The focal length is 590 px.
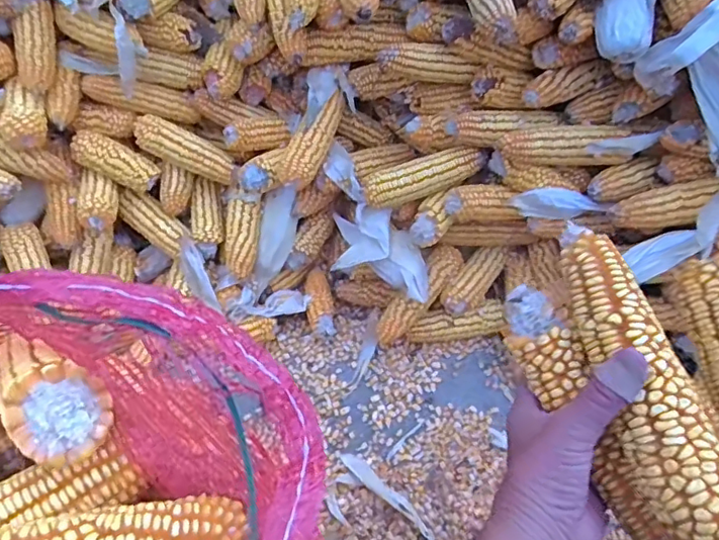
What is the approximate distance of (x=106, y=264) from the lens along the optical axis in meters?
0.84

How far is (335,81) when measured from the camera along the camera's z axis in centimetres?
77.3

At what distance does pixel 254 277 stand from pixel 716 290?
62.2cm

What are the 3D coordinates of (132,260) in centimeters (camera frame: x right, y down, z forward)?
(-33.9, -1.5, 88.1)

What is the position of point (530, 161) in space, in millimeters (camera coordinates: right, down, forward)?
(210, -134, 730)

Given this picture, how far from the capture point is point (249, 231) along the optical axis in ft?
2.73

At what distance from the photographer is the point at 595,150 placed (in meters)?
0.71

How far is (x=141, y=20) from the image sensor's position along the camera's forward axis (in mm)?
718

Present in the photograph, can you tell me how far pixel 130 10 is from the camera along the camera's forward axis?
2.279 ft

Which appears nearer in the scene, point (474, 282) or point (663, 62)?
point (663, 62)

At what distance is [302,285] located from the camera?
0.89 metres

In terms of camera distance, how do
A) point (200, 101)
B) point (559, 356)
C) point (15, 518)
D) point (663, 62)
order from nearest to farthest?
point (15, 518) < point (559, 356) < point (663, 62) < point (200, 101)

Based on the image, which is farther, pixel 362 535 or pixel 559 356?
pixel 362 535

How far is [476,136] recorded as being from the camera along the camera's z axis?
0.74 meters

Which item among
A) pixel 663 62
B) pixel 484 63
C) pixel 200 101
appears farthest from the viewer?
pixel 200 101

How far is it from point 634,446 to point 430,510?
19.30 inches

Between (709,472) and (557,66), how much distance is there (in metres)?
0.54

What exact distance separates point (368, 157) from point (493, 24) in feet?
0.88

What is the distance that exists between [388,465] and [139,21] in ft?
2.13

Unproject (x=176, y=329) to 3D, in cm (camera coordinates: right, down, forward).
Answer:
(-9.0, 2.9, 29.0)

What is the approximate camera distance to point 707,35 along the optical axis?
59.2 centimetres

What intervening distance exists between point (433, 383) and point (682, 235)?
0.38 metres

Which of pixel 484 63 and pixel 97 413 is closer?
pixel 97 413
